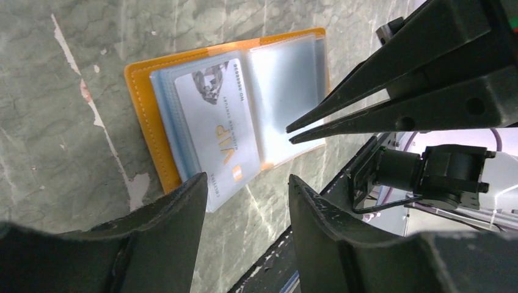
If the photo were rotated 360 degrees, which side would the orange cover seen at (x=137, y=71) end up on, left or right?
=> left
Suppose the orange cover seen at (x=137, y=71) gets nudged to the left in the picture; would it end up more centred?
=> no
